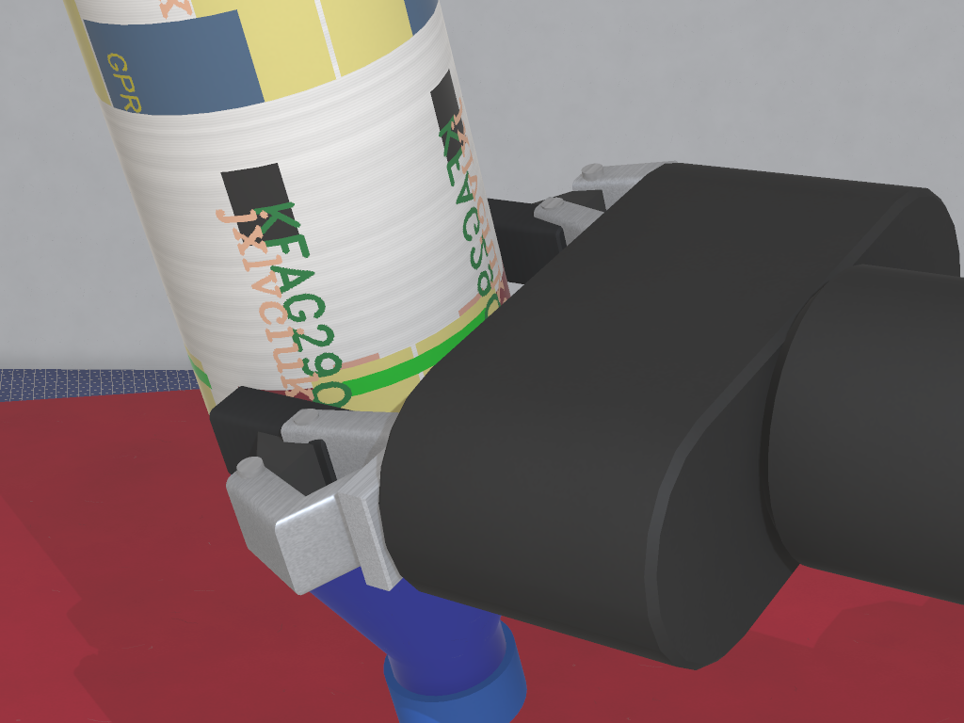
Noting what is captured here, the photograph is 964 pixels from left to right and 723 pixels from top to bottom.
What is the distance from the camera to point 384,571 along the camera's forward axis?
29.9 centimetres

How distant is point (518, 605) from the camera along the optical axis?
28.5cm

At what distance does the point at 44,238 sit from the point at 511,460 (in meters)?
3.047

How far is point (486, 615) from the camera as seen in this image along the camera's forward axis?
1.252ft

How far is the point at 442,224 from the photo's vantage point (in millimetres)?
328

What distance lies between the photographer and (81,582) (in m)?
0.704

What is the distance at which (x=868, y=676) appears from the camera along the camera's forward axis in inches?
24.96

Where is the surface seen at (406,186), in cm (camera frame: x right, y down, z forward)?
(-1.3, -3.1, 32.0)

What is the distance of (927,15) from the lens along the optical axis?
3.075 meters

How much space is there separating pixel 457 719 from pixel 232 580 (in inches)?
12.75

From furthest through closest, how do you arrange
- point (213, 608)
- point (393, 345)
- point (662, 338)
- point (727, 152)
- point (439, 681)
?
1. point (727, 152)
2. point (213, 608)
3. point (439, 681)
4. point (393, 345)
5. point (662, 338)

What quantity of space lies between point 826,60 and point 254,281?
289.2 centimetres

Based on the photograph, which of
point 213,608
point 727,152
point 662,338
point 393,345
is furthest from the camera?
point 727,152

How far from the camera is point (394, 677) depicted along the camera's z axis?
402 mm

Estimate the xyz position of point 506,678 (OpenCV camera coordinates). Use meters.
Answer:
(0.005, 0.069, 0.398)

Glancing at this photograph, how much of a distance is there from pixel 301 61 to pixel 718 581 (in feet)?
0.355

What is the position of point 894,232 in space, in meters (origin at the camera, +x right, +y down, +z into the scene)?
(0.070, -0.022, 0.310)

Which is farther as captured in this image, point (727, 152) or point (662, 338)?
point (727, 152)

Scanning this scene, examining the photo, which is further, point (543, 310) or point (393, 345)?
point (393, 345)

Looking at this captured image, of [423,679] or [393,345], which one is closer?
[393,345]

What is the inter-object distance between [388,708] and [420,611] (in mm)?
254

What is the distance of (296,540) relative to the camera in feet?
0.974

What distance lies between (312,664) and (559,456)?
385mm
